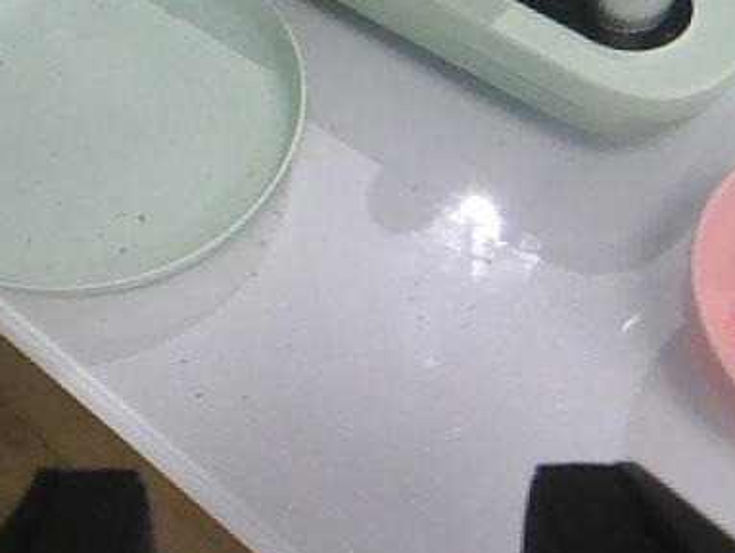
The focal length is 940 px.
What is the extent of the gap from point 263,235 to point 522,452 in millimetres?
134

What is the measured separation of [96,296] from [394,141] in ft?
0.467

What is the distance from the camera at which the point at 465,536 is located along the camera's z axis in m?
0.335

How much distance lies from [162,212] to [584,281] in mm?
173

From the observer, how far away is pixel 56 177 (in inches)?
15.40

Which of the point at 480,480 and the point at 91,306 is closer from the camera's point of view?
the point at 480,480

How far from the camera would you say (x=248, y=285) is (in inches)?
14.81

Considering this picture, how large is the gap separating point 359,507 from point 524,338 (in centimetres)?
9.3

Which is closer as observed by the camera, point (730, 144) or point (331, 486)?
point (331, 486)

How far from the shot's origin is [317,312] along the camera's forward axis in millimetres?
372

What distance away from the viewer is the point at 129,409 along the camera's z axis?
0.350m

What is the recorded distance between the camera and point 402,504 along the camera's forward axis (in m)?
0.339

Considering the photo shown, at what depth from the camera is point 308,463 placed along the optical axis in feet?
1.129

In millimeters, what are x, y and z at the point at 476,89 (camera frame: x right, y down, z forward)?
(49, -83, 426)

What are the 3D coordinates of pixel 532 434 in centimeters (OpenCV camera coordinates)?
(6.1, 5.9, 35.4)

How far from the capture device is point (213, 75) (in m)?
0.418

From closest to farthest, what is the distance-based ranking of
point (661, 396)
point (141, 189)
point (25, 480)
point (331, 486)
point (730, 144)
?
point (331, 486) < point (661, 396) < point (141, 189) < point (730, 144) < point (25, 480)

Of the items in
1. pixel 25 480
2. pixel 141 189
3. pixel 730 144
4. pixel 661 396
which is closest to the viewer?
pixel 661 396

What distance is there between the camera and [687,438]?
357mm

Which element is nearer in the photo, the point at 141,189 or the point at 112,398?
the point at 112,398

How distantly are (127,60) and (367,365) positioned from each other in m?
0.180

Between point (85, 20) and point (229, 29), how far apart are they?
6.8 centimetres

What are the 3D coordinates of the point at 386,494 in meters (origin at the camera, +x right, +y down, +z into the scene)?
(0.007, 0.078, 0.341)
